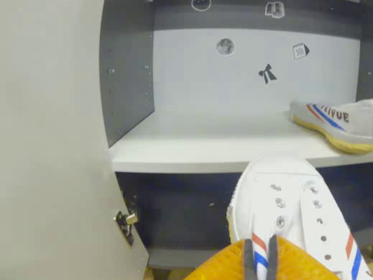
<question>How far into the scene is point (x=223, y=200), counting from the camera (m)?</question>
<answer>About 0.484 m.</answer>
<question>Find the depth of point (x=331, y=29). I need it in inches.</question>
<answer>About 18.1 in.</answer>
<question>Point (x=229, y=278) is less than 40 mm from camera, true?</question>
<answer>No.</answer>
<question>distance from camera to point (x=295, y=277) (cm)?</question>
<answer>About 8.4 cm.</answer>
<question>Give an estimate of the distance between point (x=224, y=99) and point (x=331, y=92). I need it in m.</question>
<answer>About 0.311 m.</answer>
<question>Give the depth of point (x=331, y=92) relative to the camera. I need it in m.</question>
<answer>About 0.541 m.</answer>
